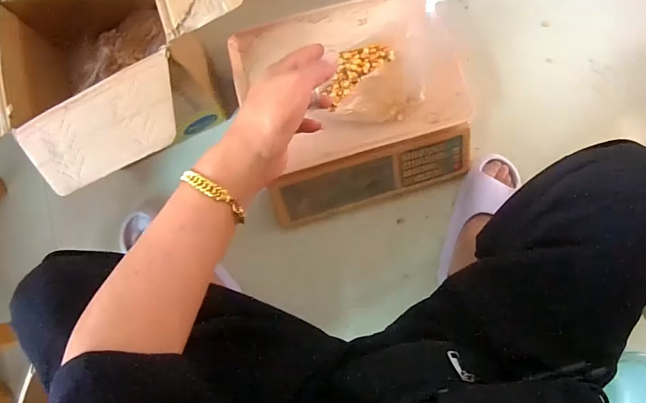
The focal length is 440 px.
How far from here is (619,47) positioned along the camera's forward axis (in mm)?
749

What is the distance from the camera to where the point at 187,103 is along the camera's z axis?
582 millimetres

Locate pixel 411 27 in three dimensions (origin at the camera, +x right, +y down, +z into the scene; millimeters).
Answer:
(129, -259, 612)

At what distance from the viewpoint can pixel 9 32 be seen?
461mm

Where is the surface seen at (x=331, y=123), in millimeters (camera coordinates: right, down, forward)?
(11, -112, 628)

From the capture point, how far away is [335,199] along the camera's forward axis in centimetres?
70.7

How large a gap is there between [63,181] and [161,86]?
0.523 ft

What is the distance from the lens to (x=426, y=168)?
696mm

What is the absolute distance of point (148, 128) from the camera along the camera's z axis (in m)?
0.438

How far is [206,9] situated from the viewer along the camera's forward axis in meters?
0.417

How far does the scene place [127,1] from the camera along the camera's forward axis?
516 mm

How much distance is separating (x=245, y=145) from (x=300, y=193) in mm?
400

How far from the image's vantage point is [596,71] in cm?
74.7

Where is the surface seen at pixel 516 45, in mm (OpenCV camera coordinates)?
(368, -301, 755)

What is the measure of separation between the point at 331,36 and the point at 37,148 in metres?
0.436
